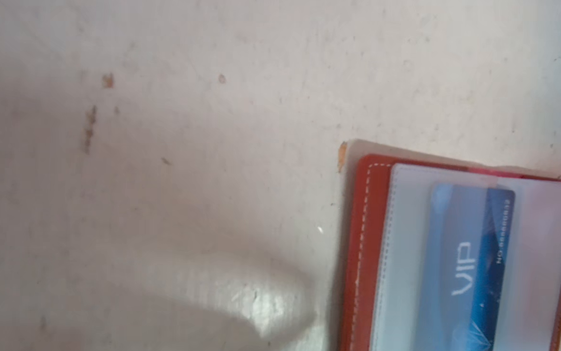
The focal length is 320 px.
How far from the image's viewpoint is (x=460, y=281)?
11.8 cm

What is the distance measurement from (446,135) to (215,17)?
9.2 cm

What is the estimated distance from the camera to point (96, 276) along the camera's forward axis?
0.08 meters

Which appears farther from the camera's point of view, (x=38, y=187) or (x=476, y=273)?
(x=476, y=273)

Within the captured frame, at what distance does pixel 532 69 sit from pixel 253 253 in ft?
0.49

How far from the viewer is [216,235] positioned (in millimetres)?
93

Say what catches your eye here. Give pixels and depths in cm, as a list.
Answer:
- card holder [366, 285]: 10.3 cm

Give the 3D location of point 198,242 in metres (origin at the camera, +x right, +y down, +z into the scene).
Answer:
(-0.022, 0.018, 0.091)

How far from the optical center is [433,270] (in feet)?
0.37

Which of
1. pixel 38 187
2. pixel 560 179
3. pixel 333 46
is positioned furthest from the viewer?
pixel 560 179

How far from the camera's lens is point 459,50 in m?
0.12

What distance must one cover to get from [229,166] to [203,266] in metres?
0.03

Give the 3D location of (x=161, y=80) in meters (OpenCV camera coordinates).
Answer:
(-0.028, -0.021, 0.085)

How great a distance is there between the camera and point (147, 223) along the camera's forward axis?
0.09 meters

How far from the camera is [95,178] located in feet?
0.27

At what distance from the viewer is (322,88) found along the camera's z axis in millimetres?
100

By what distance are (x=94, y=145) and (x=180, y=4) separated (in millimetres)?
38

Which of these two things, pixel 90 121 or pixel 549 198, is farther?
pixel 549 198
